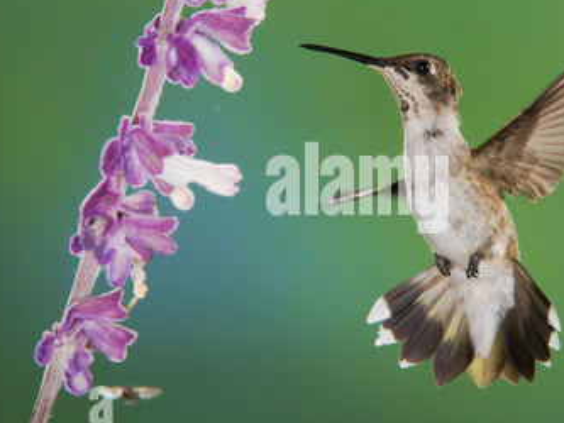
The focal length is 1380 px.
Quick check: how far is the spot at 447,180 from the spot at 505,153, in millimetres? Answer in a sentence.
The distance of the spot at 447,180 from the spot at 505,153 is about 24mm.
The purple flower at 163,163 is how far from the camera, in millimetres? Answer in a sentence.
Measured from the camera, the purple flower at 163,163 is 245mm away.
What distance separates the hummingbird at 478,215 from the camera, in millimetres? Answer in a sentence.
From where the picture was taken, the hummingbird at 478,215 is about 332mm away.
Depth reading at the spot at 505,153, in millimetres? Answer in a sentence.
From where the picture was taken, the spot at 505,153 is about 347mm away.
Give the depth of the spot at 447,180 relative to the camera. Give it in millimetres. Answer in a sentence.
Measured from the camera, the spot at 447,180 is 329mm away.
